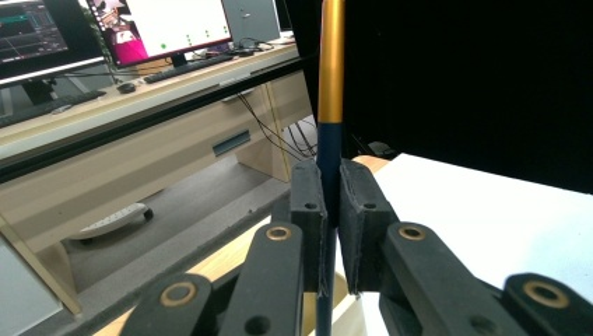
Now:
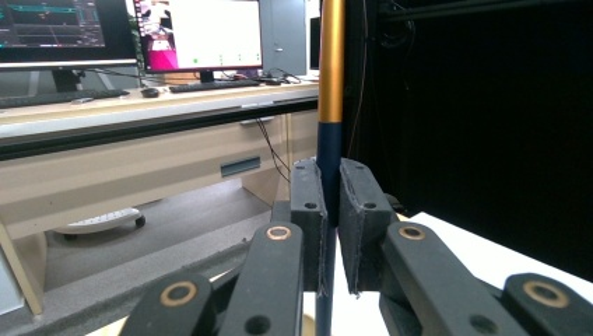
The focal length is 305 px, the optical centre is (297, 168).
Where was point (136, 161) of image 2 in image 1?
[130, 158]
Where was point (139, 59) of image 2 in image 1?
[105, 54]
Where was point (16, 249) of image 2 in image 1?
[41, 261]
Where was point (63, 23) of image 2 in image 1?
[19, 32]
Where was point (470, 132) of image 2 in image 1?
[446, 66]
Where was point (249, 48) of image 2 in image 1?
[215, 21]
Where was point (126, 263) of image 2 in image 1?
[145, 254]
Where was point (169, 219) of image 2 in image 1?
[175, 206]
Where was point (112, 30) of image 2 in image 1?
[71, 30]
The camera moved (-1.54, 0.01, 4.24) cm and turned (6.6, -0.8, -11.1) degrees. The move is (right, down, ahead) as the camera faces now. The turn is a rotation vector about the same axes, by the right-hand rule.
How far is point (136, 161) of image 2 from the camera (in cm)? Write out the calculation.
In image 1: (130, 158)
Lens distortion: small
With the camera's turn undone = (130, 158) rotated by (-6.6, 0.8, 11.1) degrees = (138, 162)
Parallax in x = 138 − 136 = 2 px, too small to triangulate
Depth by eye ≈ 122.2 cm
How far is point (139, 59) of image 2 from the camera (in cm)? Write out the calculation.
In image 1: (105, 54)
Lens distortion: small
With the camera's turn undone = (105, 54) rotated by (-6.6, 0.8, 11.1) degrees = (139, 61)
Parallax in y = 61 − 59 = 2 px, too small to triangulate
Depth by eye ≈ 146.1 cm
